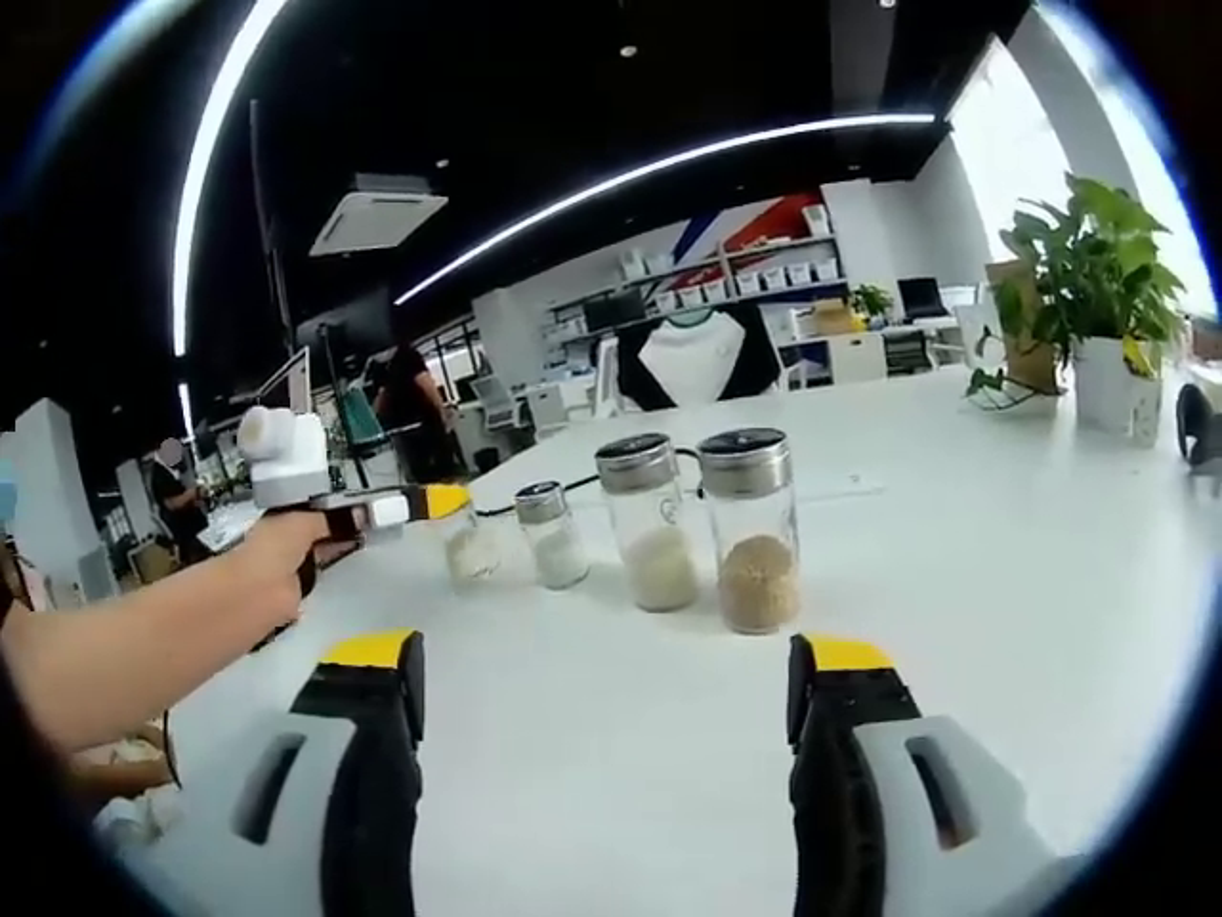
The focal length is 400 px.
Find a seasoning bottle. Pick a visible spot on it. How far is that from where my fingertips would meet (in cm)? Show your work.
Where the fingertips would meet: at (638, 621), depth ≈ 12.8 cm
Seasoning bottle: at (638, 472), depth ≈ 25.6 cm
Ahead = object depth − fingertip depth = 25.6 − 12.8 = 12.8 cm
Right of the fingertips ≈ 1.0 cm
Down from the fingertips ≈ -4.6 cm
Total distance = √(ahead² + right² + down²) = √(12.8² + 1.0² + (-4.6)²) = 13.6 cm
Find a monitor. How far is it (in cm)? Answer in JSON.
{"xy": [919, 291], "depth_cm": 209.0}
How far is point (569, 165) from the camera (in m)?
3.056
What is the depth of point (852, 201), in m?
3.409
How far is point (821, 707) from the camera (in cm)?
6.5
